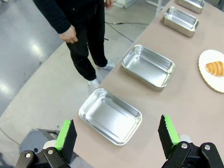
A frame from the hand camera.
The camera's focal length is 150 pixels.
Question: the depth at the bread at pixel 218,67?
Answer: The distance from the camera to the bread at pixel 218,67 is 53.4 centimeters.

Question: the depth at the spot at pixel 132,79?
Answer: The distance from the camera to the spot at pixel 132,79 is 57.4 centimeters.

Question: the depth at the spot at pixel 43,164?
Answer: The distance from the camera to the spot at pixel 43,164 is 8.3 centimeters.

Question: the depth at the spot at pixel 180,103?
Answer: The distance from the camera to the spot at pixel 180,103 is 52.1 centimeters.

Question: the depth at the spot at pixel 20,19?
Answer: The distance from the camera to the spot at pixel 20,19 is 225.9 centimeters.

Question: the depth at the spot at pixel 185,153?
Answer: The distance from the camera to the spot at pixel 185,153 is 8.2 centimeters.

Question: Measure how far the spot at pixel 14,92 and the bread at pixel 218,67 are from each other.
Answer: The straight-line distance between the spot at pixel 14,92 and the bread at pixel 218,67 is 199.1 centimeters.

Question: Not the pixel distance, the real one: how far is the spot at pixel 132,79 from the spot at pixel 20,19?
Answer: The vector from the spot at pixel 132,79 to the spot at pixel 20,19 has a length of 274.4 centimeters.

